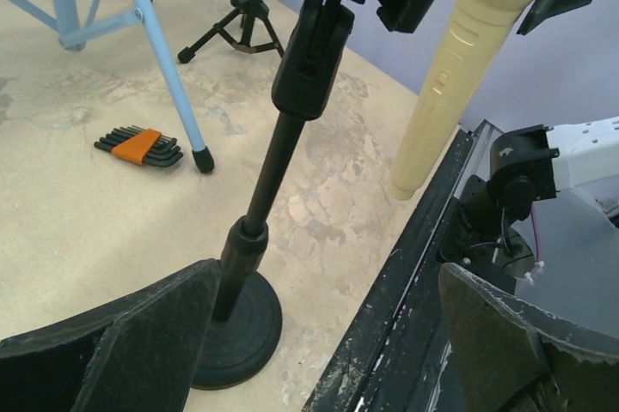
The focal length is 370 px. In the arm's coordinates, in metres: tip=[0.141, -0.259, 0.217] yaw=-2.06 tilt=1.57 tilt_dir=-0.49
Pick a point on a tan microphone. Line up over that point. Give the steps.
Tan microphone: pixel (484, 19)
Spot straight below the gripper: (241, 400)
Offset right in the picture ≈ 0.058 m
Offset up in the picture ≈ 0.125 m
Picture right, in the arm's axes = (cos(yaw), sin(yaw)) = (cos(-2.06), sin(-2.06)) = (-0.470, -0.883)
Picture up, in the arm's axes = (-sin(yaw), cos(yaw)) = (0.883, -0.470)
Move = offset right * picture right + offset up * picture up = 0.058 * (-0.470, -0.883) + 0.125 * (0.883, -0.470) = (0.083, -0.110) m
New position = tip + move = (0.141, -0.259) + (0.083, -0.110) = (0.224, -0.369) m
Distance to move = sqrt(0.083^2 + (-0.110)^2) = 0.138 m
Already lined up (within 0.02 m)? 0.138 >= 0.02, so no
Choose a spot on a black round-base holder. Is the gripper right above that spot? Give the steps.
Black round-base holder: pixel (241, 339)
Spot straight below the gripper: (241, 400)
Offset right in the picture ≈ -0.011 m
Offset up in the picture ≈ 0.042 m
Picture right, in the arm's axes = (cos(yaw), sin(yaw)) = (cos(-2.06), sin(-2.06)) = (-0.470, -0.883)
Picture up, in the arm's axes = (-sin(yaw), cos(yaw)) = (0.883, -0.470)
Move = offset right * picture right + offset up * picture up = -0.011 * (-0.470, -0.883) + 0.042 * (0.883, -0.470) = (0.042, -0.010) m
New position = tip + move = (0.141, -0.259) + (0.042, -0.010) = (0.183, -0.269) m
Distance to move = sqrt(0.042^2 + (-0.010)^2) = 0.043 m
Lined up (within 0.02 m)? 0.043 >= 0.02, so no
